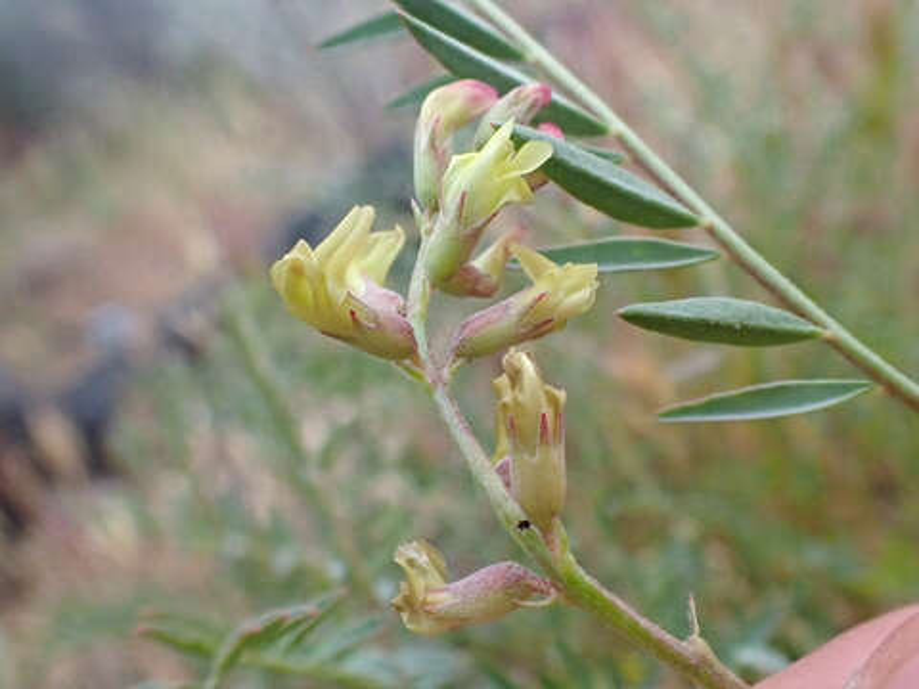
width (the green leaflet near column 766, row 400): 2 mm.
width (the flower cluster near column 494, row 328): 17 mm.
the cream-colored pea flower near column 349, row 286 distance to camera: 96 mm.
